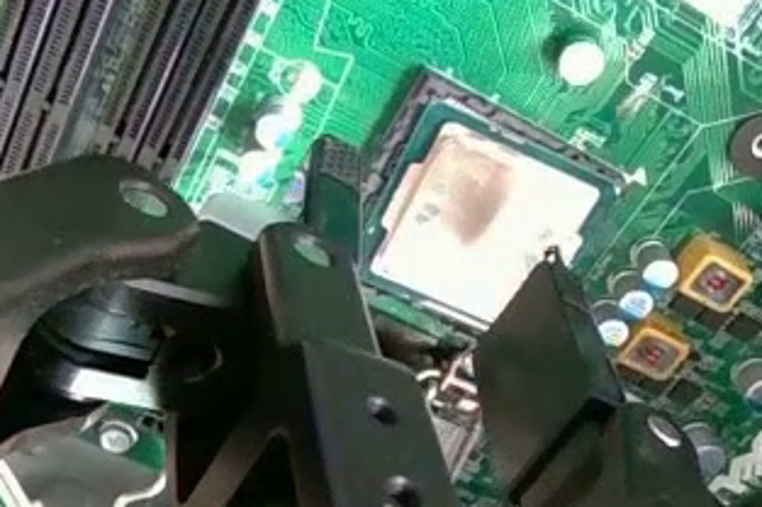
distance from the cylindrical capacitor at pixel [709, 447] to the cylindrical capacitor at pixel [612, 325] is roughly 4.2 centimeters
